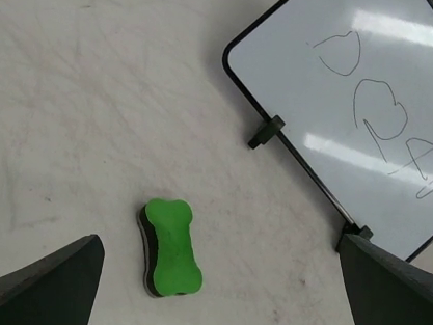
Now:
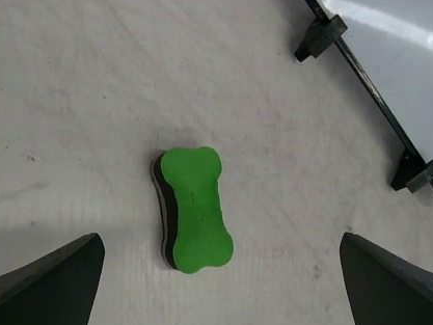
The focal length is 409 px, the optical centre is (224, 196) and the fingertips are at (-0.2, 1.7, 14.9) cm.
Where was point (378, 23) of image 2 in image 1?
[308, 121]
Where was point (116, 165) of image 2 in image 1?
[111, 211]
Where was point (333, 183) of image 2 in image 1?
[286, 243]
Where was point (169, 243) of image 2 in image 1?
[150, 272]
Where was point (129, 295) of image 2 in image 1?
[115, 314]
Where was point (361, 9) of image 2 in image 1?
[294, 112]
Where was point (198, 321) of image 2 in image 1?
out of view
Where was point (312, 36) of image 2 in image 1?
[259, 130]
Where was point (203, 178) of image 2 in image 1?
[177, 222]
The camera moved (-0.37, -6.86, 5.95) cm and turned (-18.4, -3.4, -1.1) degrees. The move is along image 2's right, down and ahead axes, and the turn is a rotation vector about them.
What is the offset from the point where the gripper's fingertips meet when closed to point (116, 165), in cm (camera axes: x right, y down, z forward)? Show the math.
Match in image 1: (111, 211)
Lens distortion: small
Corrected for the turn = (111, 211) rotated by (18.4, 3.4, 1.1) degrees = (134, 75)
Disparity in y = 75 - 165 = -90 px
Pixels from centre = 75 - 196 = -121 px
Depth = (focal length · move down - pixels from centre · move ahead) / disparity = (409 · (-6.86) - (-121) · 5.95) / (-90) = (-2805.74 - (-719.95)) / (-90) = -2085.79 / (-90) = 23.2 cm
Right of the camera = (x - centre x) · depth / focal length = (116 - 224) · 23.2 / 409 = -6.1 cm
Down from the camera = (y - centre y) · depth / focal length = (165 - 196) · 23.2 / 409 = -1.8 cm
Offset = (right, down, depth) - fingertips = (-6.1, -1.8, 23.2) - (-0.2, 1.7, 14.9) = (-5.9, -3.5, 8.3) cm
Between the fingers? no
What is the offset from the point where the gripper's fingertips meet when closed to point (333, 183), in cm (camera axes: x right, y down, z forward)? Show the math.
Match in image 1: (286, 243)
Lens distortion: small
Corrected for the turn = (286, 243) rotated by (18.4, 3.4, 1.1) degrees = (313, 111)
Disparity in y = 111 - 183 = -72 px
Pixels from centre = 111 - 196 = -85 px
Depth = (focal length · move down - pixels from centre · move ahead) / disparity = (409 · (-6.86) - (-85) · 5.95) / (-72) = (-2805.74 - (-505.75)) / (-72) = -2299.99 / (-72) = 31.9 cm
Right of the camera = (x - centre x) · depth / focal length = (333 - 224) · 31.9 / 409 = 8.5 cm
Down from the camera = (y - centre y) · depth / focal length = (183 - 196) · 31.9 / 409 = -1.0 cm
Offset = (right, down, depth) - fingertips = (8.5, -1.0, 31.9) - (-0.2, 1.7, 14.9) = (8.7, -2.7, 17.0) cm
Between the fingers? no
